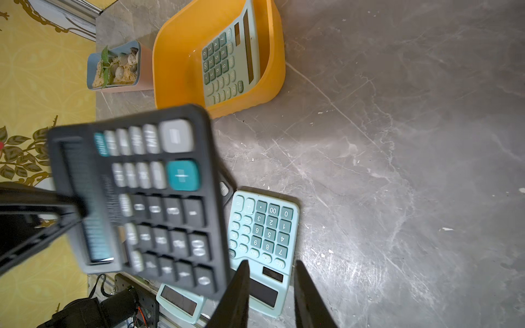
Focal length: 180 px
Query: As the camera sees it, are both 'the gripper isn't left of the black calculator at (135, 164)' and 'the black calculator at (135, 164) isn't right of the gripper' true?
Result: yes
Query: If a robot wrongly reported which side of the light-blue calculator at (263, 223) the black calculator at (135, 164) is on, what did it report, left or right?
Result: right
